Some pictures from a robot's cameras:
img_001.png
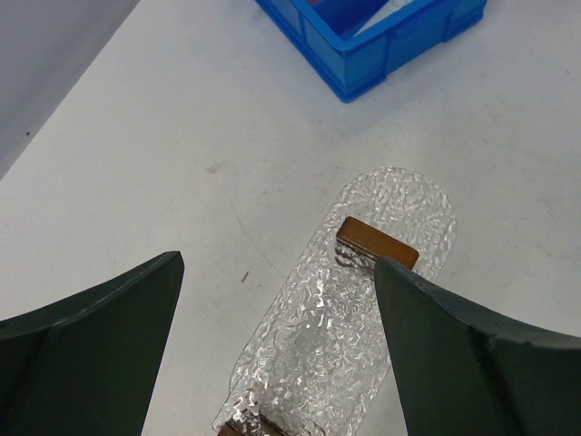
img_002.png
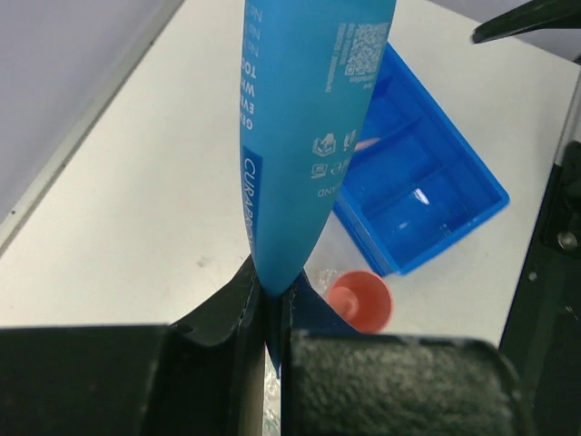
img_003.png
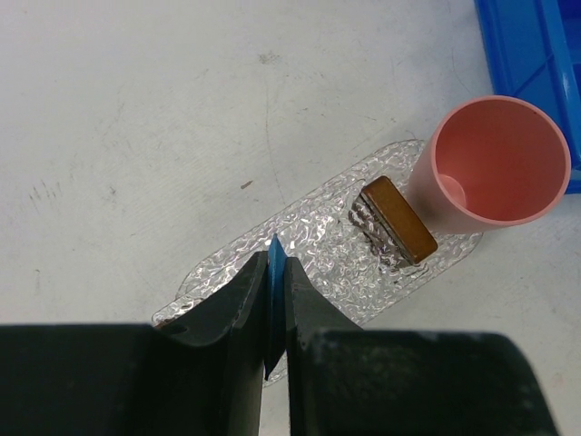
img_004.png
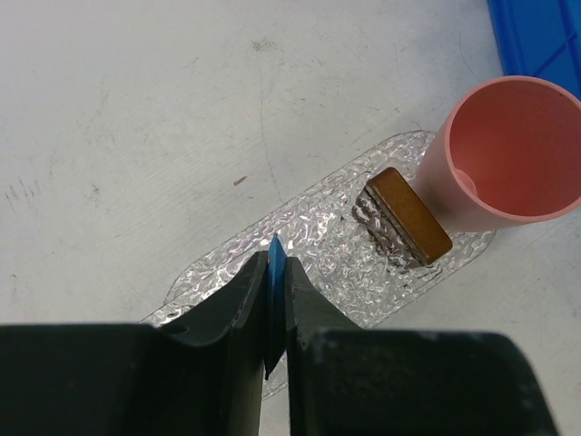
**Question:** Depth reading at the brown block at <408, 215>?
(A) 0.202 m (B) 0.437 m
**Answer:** A

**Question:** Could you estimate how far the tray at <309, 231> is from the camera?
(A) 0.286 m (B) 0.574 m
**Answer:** A

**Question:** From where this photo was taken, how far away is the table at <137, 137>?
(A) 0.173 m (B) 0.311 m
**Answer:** B

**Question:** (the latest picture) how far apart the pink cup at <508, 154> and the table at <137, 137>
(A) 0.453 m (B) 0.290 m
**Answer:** B

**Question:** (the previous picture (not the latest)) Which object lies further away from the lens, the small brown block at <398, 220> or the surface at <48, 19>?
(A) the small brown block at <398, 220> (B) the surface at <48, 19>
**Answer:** B

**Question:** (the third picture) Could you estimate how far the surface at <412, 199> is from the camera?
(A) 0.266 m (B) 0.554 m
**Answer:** A

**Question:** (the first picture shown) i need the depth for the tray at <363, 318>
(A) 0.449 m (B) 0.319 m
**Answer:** B

